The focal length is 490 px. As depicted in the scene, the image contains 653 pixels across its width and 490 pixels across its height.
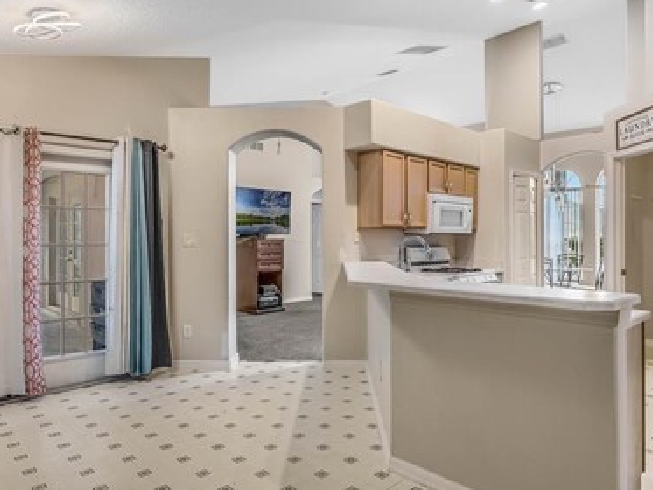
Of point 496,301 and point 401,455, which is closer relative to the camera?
point 496,301

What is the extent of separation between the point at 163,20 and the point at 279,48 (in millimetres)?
1595

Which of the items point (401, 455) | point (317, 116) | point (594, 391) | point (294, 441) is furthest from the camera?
point (317, 116)

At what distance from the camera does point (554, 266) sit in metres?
9.55

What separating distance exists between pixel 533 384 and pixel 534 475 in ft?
1.22

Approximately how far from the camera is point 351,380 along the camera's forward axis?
4257 millimetres

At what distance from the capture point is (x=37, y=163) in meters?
3.79

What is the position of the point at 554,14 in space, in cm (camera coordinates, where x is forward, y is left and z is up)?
(511, -240, 243)

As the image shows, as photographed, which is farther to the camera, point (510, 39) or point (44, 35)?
point (510, 39)

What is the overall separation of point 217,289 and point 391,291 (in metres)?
2.51

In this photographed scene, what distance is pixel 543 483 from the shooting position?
1976 millimetres

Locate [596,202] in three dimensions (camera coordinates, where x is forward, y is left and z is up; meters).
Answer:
(9.54, -5.26, 0.85)

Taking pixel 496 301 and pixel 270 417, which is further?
pixel 270 417

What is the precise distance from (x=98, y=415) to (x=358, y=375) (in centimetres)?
211

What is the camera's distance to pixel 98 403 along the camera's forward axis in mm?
3710

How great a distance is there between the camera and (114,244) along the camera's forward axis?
4217 millimetres

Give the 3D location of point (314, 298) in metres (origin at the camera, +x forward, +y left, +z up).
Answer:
(9.65, 0.24, -1.04)

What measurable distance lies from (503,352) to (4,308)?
3.54m

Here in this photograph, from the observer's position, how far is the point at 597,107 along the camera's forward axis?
869cm

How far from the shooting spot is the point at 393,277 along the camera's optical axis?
265 cm

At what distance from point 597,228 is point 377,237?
19.3 feet

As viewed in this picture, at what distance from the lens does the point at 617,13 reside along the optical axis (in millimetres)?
5267

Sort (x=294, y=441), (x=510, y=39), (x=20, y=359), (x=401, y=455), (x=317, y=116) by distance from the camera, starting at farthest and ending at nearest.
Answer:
(x=510, y=39) → (x=317, y=116) → (x=20, y=359) → (x=294, y=441) → (x=401, y=455)
